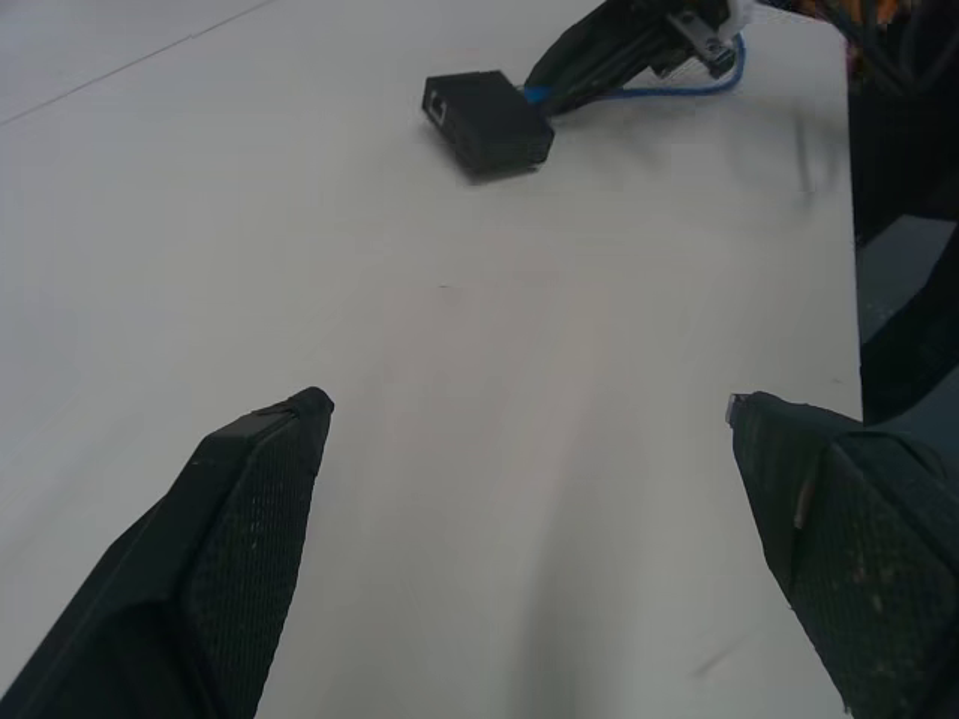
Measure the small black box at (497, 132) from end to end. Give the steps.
Real size ≈ 5.9 cm
Endpoints: (454, 74), (524, 168)
Apparent size = √((524 - 454)² + (168 - 74)²) = 117 px
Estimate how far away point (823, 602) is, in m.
0.073
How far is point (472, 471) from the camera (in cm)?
18.4
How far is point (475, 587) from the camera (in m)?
0.161
